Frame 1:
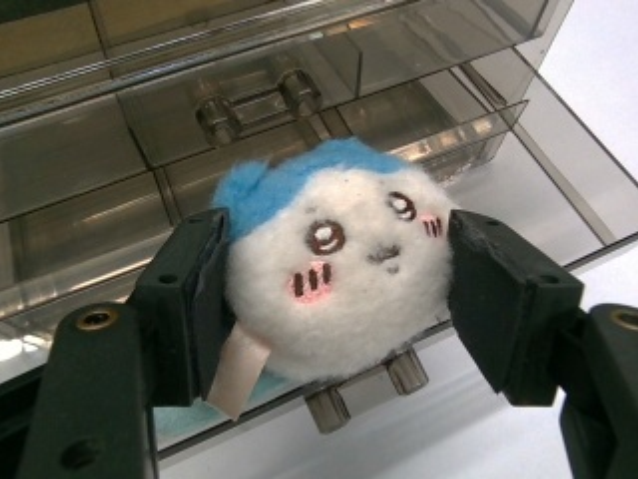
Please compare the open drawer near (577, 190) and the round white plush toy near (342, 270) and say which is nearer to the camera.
The round white plush toy, it seems.
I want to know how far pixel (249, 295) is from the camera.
I'd say 3.0 in.
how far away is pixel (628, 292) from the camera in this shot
7.3 in.
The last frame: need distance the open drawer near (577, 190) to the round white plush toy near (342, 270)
It's about 5.0 in.
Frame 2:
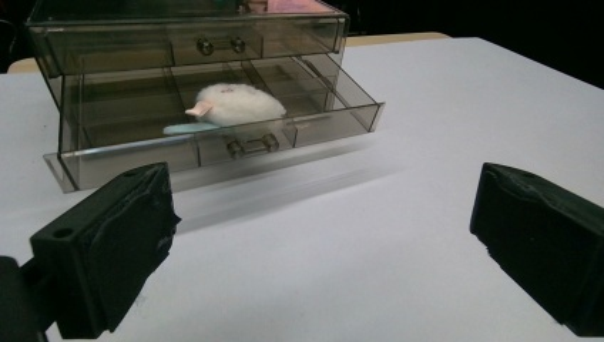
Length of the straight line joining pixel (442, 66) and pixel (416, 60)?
Approximately 1.6 in.
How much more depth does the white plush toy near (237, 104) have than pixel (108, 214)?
Around 5.4 in deeper.
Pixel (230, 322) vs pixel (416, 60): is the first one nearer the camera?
Yes.
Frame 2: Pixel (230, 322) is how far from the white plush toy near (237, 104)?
Around 5.1 in, point to point.
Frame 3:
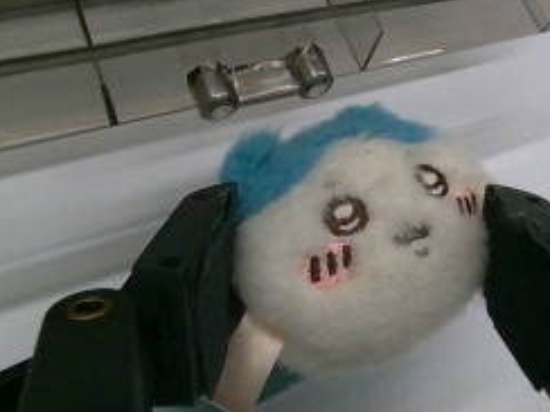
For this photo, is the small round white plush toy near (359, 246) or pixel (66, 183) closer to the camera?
Should be the small round white plush toy near (359, 246).
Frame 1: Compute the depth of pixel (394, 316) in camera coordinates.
Estimated at 3.2 in.
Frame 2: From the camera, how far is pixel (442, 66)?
Approximately 19.4 in.
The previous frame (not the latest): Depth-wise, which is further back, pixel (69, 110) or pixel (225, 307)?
Pixel (69, 110), by depth.
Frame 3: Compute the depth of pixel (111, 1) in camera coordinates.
I'd estimate 7.2 in.
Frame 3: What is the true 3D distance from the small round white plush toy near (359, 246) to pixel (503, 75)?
Roughly 6.0 in.
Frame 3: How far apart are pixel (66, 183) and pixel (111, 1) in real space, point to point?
About 2.9 in apart.
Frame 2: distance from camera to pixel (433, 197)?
Depth: 10.2 in.
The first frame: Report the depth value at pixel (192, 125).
Looks like 4.9 in.
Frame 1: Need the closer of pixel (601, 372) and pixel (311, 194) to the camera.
Pixel (601, 372), by the look of it.
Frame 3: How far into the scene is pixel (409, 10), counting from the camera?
4.7 in.
